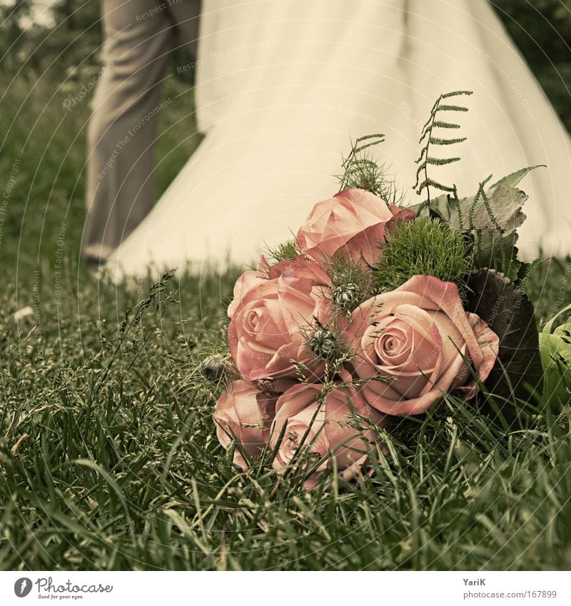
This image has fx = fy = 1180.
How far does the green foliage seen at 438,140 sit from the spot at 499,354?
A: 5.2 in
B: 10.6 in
A
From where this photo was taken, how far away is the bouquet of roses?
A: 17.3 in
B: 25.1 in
B
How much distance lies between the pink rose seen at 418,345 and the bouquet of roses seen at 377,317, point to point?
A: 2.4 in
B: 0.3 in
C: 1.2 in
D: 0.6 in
C
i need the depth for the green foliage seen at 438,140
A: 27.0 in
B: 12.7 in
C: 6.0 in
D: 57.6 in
A
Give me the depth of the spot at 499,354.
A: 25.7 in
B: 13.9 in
A
